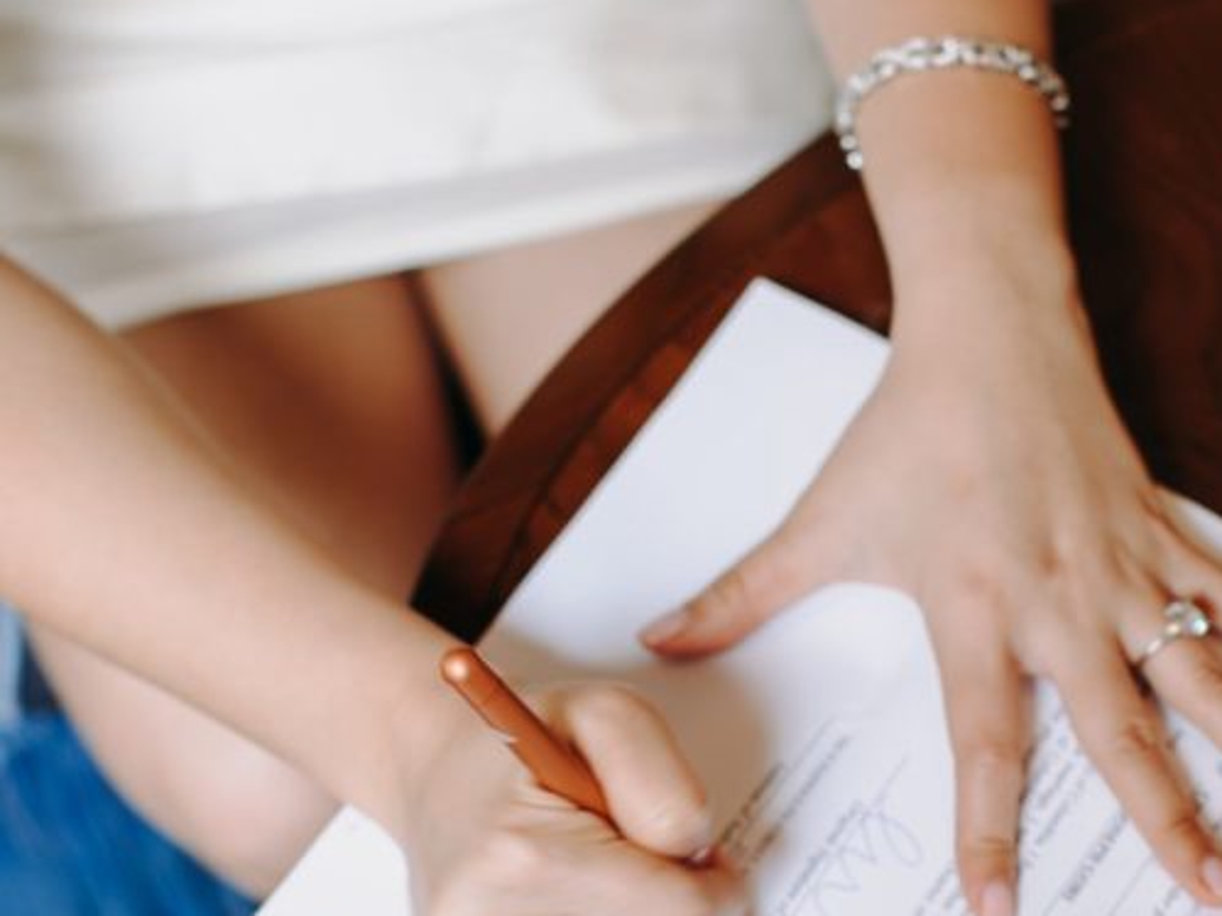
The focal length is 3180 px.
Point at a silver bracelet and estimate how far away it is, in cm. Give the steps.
Location: (941, 62)
Edges: (838, 94), (1046, 62)
Size in the image = sqrt((1046 - 838)**2 + (94 - 62)**2) = 210 px
True size ~ 6.2 cm
Depth = focal length * true size / size in the image = 3180 * 6.2 / 210 = 93.9 cm
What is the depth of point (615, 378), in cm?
91.8
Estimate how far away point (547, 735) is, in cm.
76.8
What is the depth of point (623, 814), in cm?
77.1
